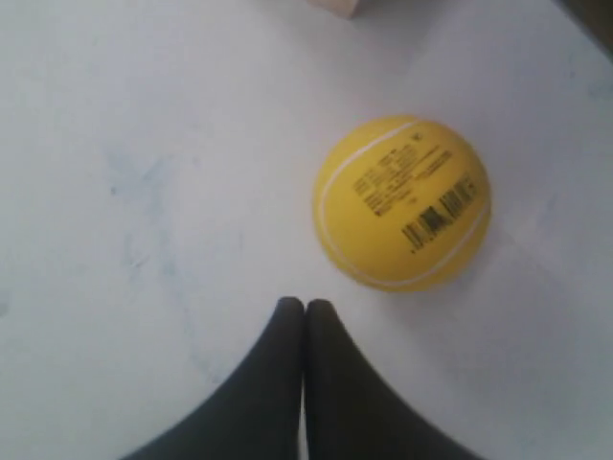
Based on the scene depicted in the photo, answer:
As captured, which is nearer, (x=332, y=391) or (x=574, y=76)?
(x=332, y=391)

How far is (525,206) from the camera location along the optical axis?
19.7 cm

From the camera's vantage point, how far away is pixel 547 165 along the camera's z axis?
0.199m

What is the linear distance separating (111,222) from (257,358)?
0.380ft

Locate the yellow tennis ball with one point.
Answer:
[402,204]

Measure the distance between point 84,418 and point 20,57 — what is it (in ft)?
0.449

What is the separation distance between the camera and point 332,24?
0.192m

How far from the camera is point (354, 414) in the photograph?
2.76 inches

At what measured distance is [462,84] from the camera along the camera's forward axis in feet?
0.644

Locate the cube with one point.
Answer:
[335, 7]

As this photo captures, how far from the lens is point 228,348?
18.3 centimetres

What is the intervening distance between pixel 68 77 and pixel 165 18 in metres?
0.043

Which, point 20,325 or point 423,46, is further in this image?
point 423,46

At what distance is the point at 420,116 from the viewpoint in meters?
0.194

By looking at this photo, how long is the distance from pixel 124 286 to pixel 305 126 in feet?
0.305

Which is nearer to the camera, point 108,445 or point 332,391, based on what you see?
point 332,391

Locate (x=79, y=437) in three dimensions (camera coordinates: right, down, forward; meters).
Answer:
(-0.083, 0.084, 0.175)

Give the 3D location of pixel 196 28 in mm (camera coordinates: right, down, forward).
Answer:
(-43, -71, 186)

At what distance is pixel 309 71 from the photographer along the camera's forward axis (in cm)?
19.0
